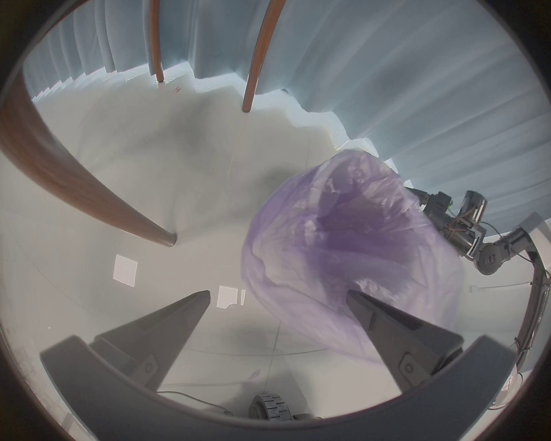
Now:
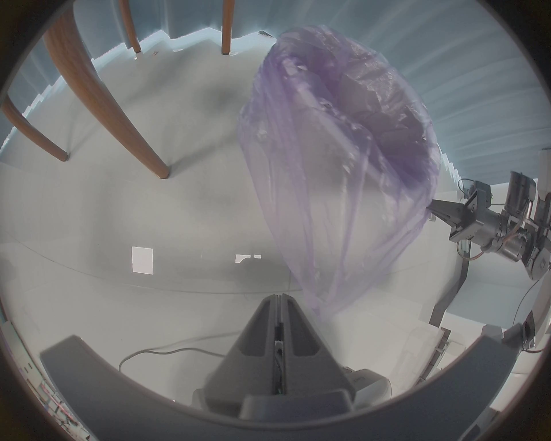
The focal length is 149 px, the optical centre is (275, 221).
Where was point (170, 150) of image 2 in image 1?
[179, 216]
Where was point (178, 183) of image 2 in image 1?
[183, 252]
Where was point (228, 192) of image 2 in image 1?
[230, 269]
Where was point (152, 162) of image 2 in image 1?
[162, 241]
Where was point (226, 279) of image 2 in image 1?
[219, 342]
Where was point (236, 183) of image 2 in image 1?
[238, 261]
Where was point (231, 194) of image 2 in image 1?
[232, 271]
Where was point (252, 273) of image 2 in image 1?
[242, 340]
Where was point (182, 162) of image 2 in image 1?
[189, 231]
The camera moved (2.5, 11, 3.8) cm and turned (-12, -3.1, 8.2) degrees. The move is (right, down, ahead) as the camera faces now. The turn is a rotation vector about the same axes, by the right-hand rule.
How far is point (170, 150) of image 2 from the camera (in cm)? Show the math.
Match in image 1: (179, 216)
Lens distortion: too large to triangulate
Depth ~ 25.9 cm
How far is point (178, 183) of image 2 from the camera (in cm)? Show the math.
Match in image 1: (183, 252)
Lens distortion: too large to triangulate
Depth ~ 26.6 cm
